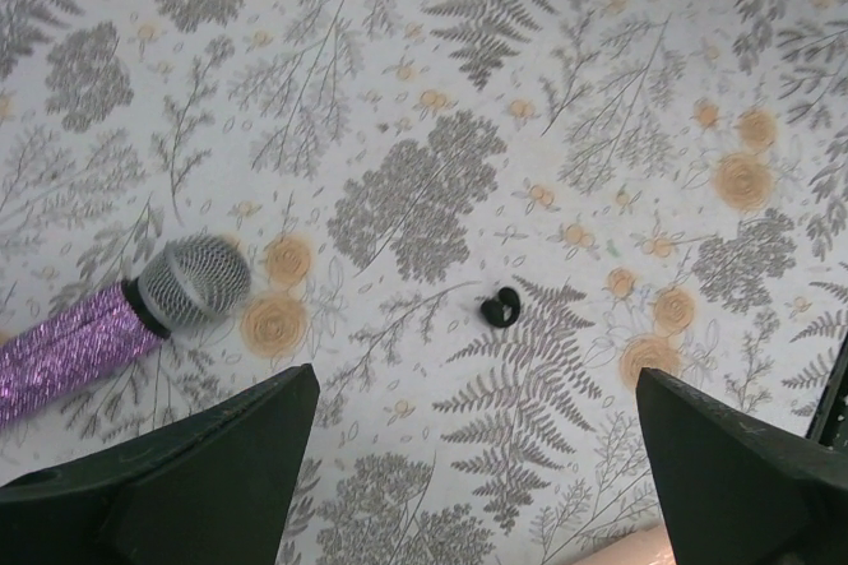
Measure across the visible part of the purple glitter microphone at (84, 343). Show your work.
Actual size ≈ 3.9 cm
Endpoints: (67, 310), (102, 377)
Size in pixels = √((102 - 67)² + (377 - 310)²) = 76 px
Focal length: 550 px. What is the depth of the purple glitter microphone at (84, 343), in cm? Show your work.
Depth = focal length × actual size / size in pixels = 550 × 3.9 / 76 = 28.2 cm
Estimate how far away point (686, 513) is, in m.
0.113
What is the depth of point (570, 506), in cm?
33.6
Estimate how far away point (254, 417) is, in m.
0.109
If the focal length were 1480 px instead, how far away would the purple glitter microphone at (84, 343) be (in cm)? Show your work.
Depth = focal length × actual size / size in pixels = 1480 × 3.9 / 76 = 75.9 cm
